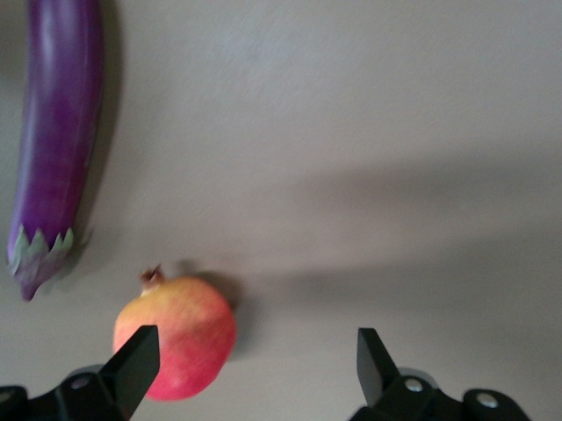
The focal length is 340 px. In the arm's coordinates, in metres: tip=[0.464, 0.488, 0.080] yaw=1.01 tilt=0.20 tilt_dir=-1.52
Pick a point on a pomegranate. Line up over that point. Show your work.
Pomegranate: at (177, 338)
Spot straight below the gripper: (286, 267)
Gap right in the image ≈ -0.056 m
Gap up in the image ≈ -0.021 m
Image right, in the arm's axes = (cos(yaw), sin(yaw)) = (cos(1.01), sin(1.01)) = (0.532, 0.847)
Image up, in the arm's axes = (-sin(yaw), cos(yaw)) = (-0.847, 0.532)
Move = gap right × image right + gap up × image up = -0.056 × (0.532, 0.847) + (-0.021) × (-0.847, 0.532) = (-0.012, -0.059) m
Target = tip + move = (0.464, 0.488) + (-0.012, -0.059) = (0.452, 0.429) m
Distance to move = √((-0.012)² + (-0.059)²) = 0.060 m
Lined up to begin with (within 0.02 m)? 0.060 ≥ 0.02, so no
